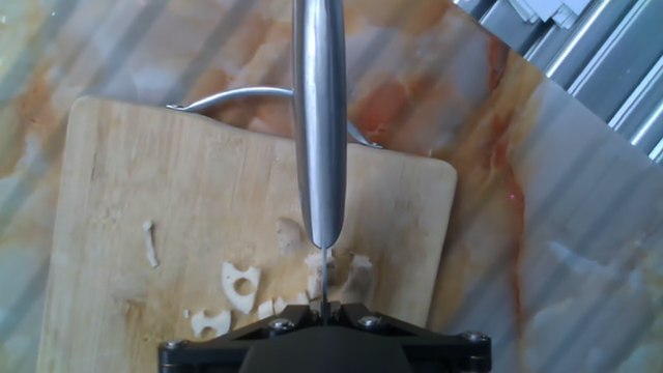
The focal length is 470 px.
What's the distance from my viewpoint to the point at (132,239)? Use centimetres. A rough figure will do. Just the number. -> 28
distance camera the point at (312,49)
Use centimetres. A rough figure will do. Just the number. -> 14
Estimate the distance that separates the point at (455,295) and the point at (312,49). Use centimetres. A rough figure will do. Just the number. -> 24
